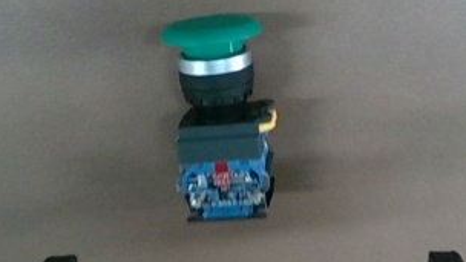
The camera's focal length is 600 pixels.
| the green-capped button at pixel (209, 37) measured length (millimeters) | 36 |
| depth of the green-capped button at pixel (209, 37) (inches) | 8.8 |
